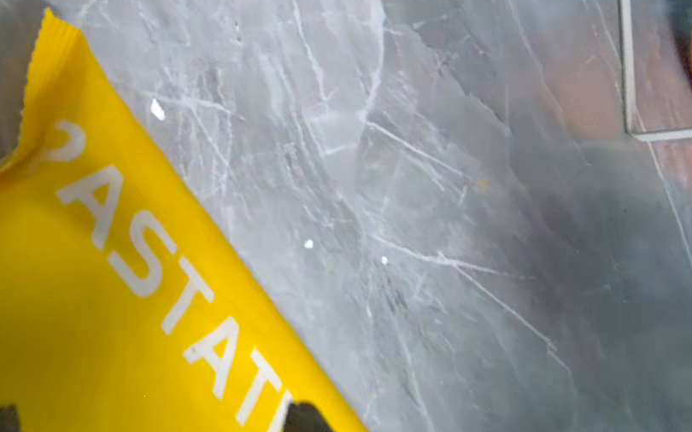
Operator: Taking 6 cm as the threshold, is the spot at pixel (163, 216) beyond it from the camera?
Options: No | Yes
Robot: Yes
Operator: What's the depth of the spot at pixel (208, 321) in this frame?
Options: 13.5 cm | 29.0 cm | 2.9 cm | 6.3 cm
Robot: 13.5 cm
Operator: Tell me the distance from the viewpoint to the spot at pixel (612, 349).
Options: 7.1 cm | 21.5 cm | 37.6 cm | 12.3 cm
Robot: 37.6 cm
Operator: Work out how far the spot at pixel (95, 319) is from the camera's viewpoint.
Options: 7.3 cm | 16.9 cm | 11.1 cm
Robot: 11.1 cm
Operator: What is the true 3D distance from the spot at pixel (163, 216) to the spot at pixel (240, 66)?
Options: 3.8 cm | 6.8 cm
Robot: 6.8 cm
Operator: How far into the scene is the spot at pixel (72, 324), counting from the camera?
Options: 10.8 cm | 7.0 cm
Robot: 10.8 cm
